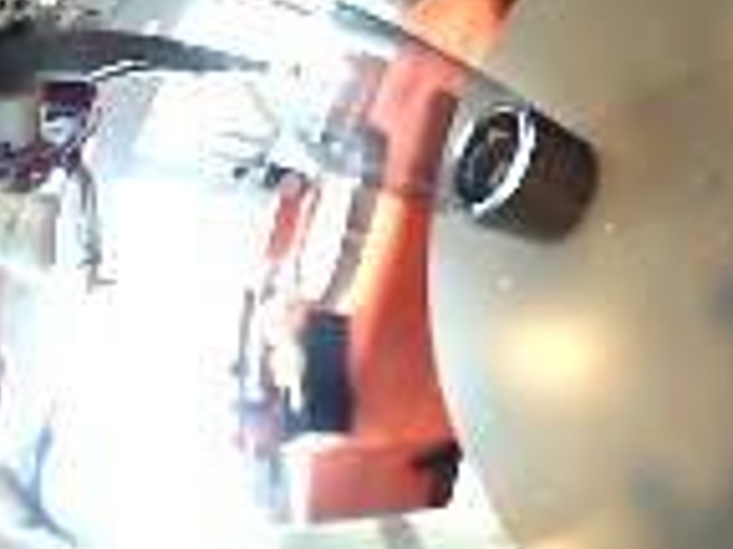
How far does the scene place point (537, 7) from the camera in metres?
0.442

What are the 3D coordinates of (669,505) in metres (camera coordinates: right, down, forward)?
(0.189, 0.158, 0.169)

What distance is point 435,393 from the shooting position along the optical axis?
3.861ft

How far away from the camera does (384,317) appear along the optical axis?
1052 millimetres

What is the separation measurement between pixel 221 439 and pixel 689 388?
499.3 centimetres

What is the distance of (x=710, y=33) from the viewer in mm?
197

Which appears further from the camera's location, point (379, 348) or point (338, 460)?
point (338, 460)

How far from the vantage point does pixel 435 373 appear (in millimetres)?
1147

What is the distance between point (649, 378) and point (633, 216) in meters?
0.132

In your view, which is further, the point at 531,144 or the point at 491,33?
the point at 491,33

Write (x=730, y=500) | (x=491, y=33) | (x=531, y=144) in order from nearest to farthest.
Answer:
1. (x=730, y=500)
2. (x=531, y=144)
3. (x=491, y=33)

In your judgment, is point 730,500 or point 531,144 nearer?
point 730,500

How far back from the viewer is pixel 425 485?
156.4cm

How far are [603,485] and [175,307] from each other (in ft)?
17.300

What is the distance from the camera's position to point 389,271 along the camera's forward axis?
1.027 m

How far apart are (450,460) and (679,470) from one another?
154.8 centimetres

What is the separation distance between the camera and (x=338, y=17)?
0.766ft

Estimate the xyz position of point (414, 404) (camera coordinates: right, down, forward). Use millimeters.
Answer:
(135, 404, 1165)

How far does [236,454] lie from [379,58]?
4.941 m

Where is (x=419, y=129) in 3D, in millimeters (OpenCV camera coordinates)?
(30, -95, 247)

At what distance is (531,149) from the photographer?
0.865 feet

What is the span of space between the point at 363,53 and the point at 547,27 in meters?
0.337

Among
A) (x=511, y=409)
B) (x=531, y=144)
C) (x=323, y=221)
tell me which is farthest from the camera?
(x=323, y=221)
